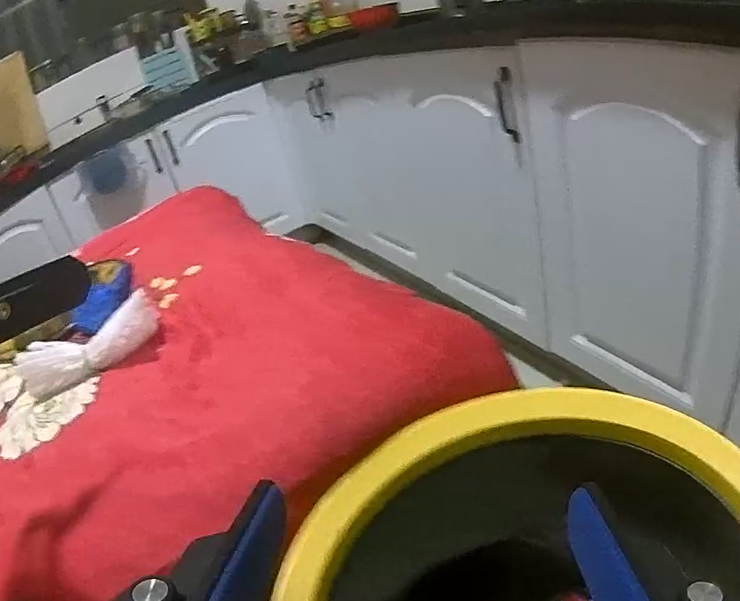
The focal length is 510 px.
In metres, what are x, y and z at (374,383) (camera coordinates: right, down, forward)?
(0.003, 0.047, 0.284)

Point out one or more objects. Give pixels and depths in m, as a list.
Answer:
- round yellow-rimmed black bin [537,418]: 0.270 m

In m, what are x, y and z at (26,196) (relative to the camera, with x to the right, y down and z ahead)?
(-1.157, -0.383, 1.385)

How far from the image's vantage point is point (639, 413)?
249 mm

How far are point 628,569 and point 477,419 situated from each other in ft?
0.678

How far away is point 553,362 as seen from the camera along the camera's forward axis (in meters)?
0.984

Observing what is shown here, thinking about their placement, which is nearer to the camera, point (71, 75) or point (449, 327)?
point (449, 327)

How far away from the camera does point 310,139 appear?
154.2 centimetres

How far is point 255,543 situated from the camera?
97 mm

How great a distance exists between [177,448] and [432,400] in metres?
0.152

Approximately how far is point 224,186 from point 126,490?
5.250 ft

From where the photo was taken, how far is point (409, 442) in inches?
10.82

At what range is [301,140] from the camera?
1.622 metres

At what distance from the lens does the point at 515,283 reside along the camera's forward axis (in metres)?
0.960

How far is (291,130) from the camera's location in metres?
1.647

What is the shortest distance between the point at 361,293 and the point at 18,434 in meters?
0.306

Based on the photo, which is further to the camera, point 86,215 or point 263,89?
point 263,89

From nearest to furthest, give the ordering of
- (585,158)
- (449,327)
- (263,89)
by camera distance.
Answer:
(449,327) → (585,158) → (263,89)
